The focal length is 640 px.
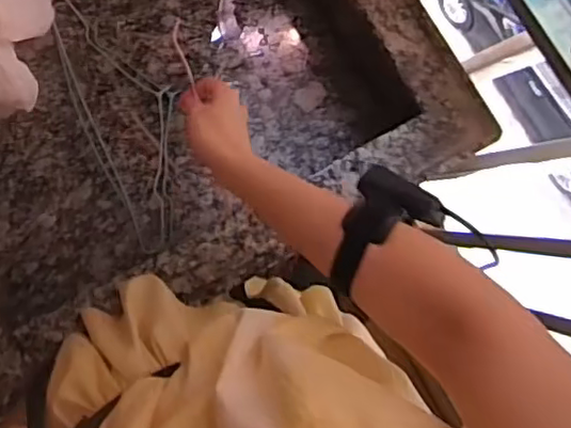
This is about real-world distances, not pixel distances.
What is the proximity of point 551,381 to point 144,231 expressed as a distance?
55.9cm

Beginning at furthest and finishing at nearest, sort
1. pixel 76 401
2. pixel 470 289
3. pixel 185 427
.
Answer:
pixel 76 401, pixel 470 289, pixel 185 427

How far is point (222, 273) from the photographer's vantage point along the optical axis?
0.742 m

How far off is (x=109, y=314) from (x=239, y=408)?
334 millimetres

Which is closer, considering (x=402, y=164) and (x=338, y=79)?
(x=402, y=164)

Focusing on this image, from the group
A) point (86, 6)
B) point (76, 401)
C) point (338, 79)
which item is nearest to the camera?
point (76, 401)

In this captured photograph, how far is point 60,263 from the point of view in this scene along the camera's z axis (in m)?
0.850

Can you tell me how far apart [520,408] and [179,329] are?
0.884 feet

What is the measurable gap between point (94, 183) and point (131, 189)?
5.3 centimetres

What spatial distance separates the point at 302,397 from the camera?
0.384 metres

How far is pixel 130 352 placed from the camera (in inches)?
22.68

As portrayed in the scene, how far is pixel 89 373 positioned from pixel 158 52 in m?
0.484

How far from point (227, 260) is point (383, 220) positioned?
260mm

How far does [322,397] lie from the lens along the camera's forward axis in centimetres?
38.6

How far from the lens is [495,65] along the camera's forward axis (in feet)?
2.535

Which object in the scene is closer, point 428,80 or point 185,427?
point 185,427

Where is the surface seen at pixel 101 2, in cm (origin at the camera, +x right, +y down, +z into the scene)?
(-26.4, -30.5, 86.6)

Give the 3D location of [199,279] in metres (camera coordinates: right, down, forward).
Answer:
(-0.101, 0.072, 0.739)

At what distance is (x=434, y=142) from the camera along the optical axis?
78.7 centimetres

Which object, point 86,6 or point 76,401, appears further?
point 86,6

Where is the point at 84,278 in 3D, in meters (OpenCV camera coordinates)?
(-0.275, 0.089, 0.863)

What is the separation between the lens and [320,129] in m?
0.930

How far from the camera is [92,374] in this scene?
1.874ft
